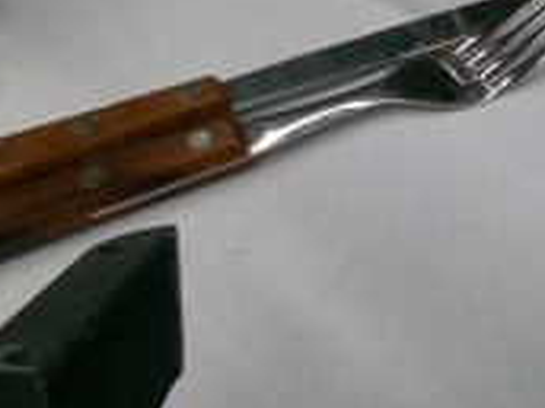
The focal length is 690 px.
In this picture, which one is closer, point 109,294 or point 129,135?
point 109,294

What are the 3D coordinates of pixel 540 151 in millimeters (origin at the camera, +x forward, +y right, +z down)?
(164, 66, -13)

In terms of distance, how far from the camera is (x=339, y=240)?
0.518ft

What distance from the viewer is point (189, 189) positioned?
176mm

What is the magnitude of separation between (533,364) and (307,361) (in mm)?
45

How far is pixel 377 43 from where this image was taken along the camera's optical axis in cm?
19.7

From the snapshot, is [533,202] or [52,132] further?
[52,132]

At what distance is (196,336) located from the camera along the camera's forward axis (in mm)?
149

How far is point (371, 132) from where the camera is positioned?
178 millimetres

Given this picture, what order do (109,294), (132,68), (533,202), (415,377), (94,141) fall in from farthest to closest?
(132,68) → (94,141) → (533,202) → (415,377) → (109,294)

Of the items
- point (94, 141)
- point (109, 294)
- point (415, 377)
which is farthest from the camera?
point (94, 141)

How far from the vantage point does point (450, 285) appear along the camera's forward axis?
0.145 m

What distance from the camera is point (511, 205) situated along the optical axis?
0.510 ft

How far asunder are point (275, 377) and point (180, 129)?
2.81 inches

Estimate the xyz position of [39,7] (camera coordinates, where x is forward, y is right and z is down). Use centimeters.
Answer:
(24.3, -7.6, -6.5)

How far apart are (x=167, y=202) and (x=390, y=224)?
55 mm

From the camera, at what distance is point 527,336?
134 millimetres

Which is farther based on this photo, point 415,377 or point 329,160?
point 329,160

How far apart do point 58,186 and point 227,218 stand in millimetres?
40

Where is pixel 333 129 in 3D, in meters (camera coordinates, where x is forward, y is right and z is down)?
(0.181, 0.016, -0.020)

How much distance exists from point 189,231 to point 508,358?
7.9 cm

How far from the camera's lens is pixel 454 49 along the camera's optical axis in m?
0.190
